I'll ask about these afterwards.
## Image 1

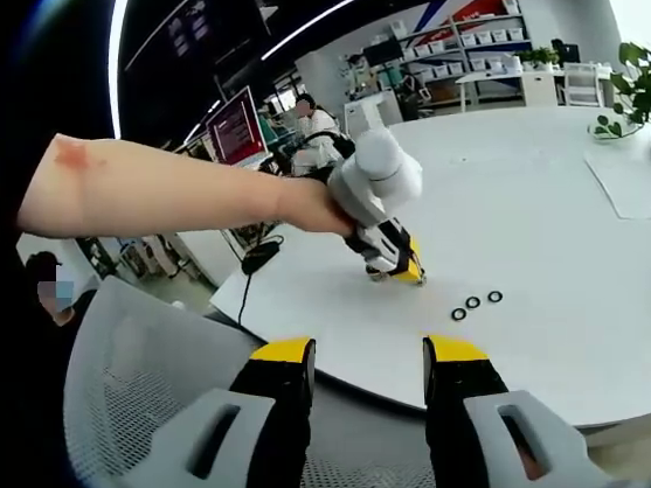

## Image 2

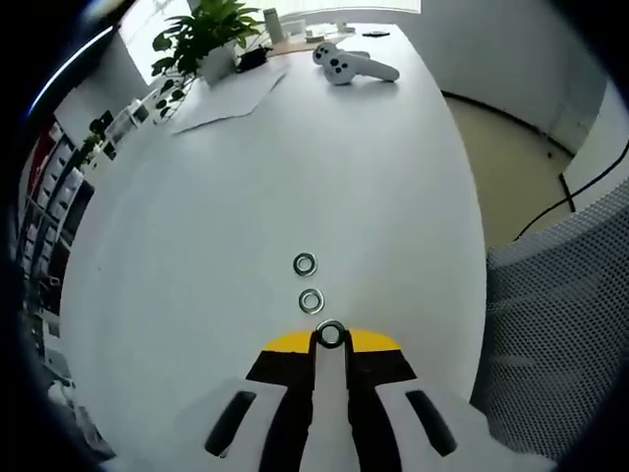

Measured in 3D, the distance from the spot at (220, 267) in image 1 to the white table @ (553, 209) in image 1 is 2.30m.
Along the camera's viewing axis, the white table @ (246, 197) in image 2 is 0.21m out.
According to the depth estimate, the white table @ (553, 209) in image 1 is 0.28m from the camera.
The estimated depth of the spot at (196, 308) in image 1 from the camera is 2.12m.
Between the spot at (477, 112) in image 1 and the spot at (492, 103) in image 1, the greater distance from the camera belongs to the spot at (492, 103) in image 1.
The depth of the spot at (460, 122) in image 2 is 1.31m.
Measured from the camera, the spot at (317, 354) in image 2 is 0.14m away.
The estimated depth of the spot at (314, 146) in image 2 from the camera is 0.23m.
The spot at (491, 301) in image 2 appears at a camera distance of 0.14m.
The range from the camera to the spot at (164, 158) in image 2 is 0.30m.
